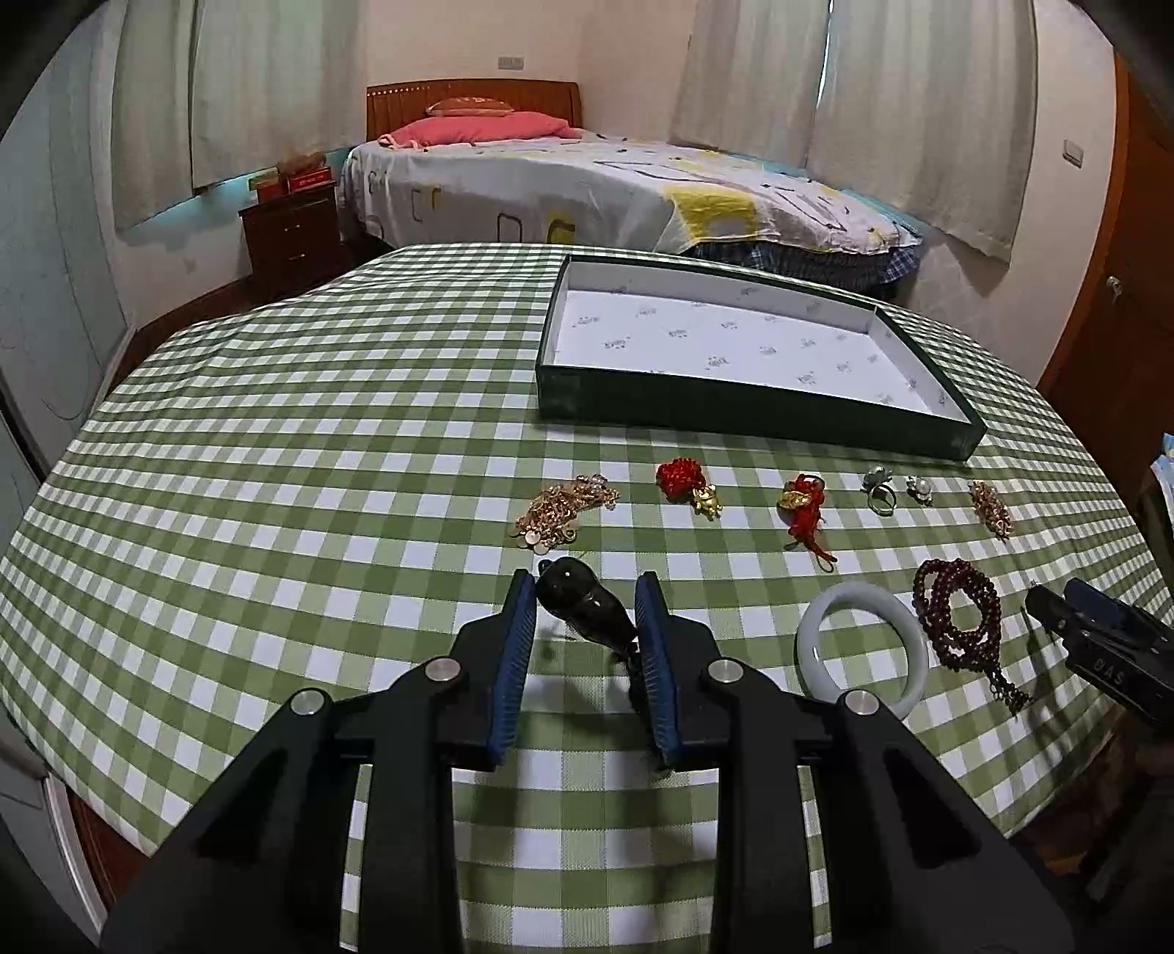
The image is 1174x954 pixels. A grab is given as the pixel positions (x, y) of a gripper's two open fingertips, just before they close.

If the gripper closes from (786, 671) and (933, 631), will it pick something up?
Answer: No

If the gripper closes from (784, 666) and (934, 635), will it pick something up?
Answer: No

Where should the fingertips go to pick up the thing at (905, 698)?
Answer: [[813, 577], [922, 726]]

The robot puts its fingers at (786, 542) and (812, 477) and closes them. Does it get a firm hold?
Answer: No

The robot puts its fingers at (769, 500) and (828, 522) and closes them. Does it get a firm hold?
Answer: Yes

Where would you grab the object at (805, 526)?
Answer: [[756, 492], [841, 519]]

